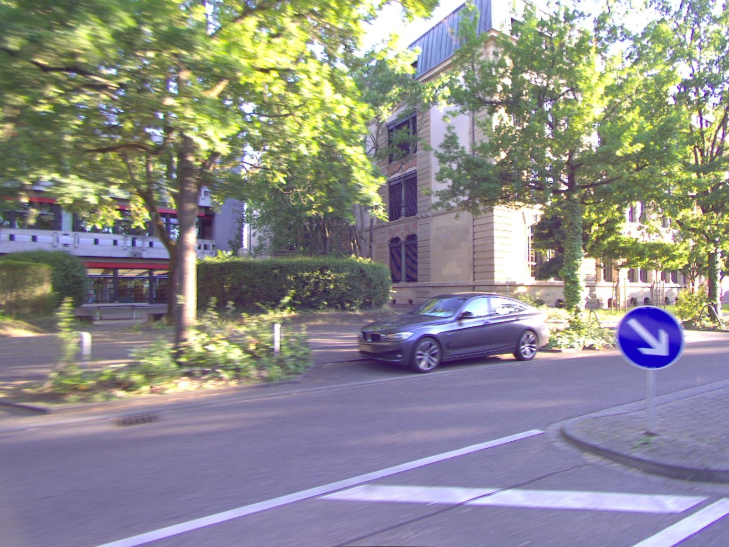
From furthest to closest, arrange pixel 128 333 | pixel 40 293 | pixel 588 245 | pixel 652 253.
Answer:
pixel 652 253
pixel 588 245
pixel 40 293
pixel 128 333

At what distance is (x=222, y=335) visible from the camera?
26.8 feet

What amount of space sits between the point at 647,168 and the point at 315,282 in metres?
11.9

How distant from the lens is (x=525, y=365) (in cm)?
874

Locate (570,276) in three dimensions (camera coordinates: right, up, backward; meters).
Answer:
(6.31, -0.08, -13.40)

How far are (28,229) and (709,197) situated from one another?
126 ft

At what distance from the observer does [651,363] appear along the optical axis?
4.20 metres

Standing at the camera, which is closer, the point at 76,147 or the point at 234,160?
the point at 76,147

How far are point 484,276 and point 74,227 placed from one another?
28.5 m

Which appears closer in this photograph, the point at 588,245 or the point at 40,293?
the point at 40,293

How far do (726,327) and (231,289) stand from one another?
64.3ft

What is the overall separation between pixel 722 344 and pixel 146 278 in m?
37.7

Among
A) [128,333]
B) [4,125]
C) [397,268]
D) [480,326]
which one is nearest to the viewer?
[4,125]

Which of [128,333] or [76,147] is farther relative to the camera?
[128,333]

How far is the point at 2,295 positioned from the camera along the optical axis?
48.6 feet

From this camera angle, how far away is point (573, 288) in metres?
13.3

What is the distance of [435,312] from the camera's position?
912 cm

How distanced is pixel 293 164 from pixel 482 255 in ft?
66.3

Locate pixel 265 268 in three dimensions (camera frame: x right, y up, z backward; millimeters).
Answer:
(-3824, 174, -17695)

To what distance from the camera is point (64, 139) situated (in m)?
7.18

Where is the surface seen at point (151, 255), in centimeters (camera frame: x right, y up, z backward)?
(-1658, 133, -3596)

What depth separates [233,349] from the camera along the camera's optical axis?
24.7ft

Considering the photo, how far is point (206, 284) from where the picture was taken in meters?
18.4
